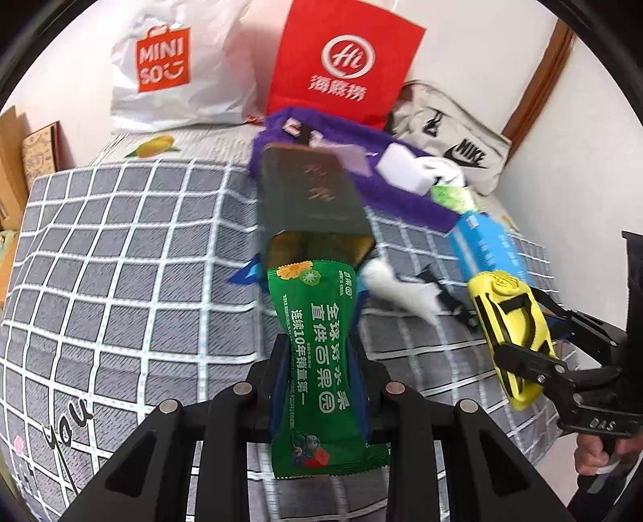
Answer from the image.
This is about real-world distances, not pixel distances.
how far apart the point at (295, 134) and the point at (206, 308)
roughly 27.9cm

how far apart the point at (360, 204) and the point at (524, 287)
roughly 15.3cm

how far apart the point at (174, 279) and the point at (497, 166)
roughly 67.8cm

